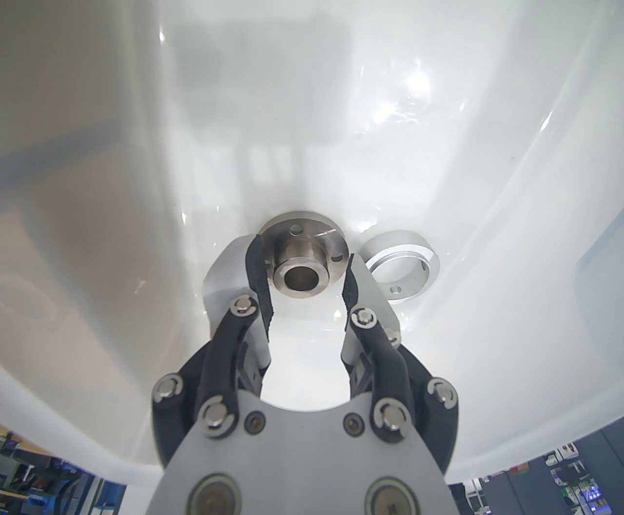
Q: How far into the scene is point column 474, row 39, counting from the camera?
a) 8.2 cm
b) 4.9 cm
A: a
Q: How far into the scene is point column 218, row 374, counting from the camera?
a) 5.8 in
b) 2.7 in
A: b
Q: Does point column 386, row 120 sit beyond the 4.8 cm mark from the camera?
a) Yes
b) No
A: a
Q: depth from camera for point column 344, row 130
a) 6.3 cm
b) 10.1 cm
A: b
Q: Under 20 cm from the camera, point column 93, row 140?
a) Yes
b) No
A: a
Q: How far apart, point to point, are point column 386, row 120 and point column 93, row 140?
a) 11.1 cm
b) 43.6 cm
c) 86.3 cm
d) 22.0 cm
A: a
